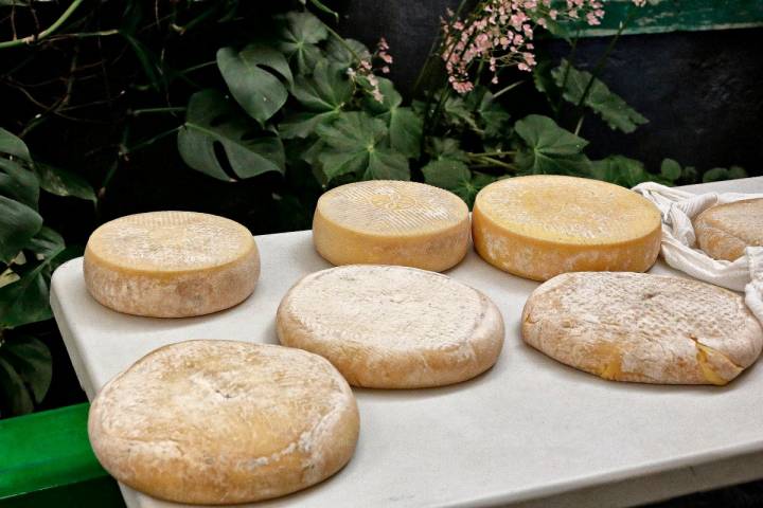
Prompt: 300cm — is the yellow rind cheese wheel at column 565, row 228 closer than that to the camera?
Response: yep

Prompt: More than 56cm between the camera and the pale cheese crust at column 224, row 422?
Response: yep

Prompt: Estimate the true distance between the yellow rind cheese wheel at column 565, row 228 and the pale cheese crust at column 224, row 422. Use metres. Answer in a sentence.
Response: Measured point to point, the yellow rind cheese wheel at column 565, row 228 and the pale cheese crust at column 224, row 422 are 0.571m apart.

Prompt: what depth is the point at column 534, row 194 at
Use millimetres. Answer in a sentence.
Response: From where the picture was taken, the point at column 534, row 194 is about 1769mm away.

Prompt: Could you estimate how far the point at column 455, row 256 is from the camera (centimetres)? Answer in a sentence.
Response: Relative to the camera, the point at column 455, row 256 sits at a depth of 169.2cm.

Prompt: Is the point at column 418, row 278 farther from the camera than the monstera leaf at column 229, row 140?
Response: nope

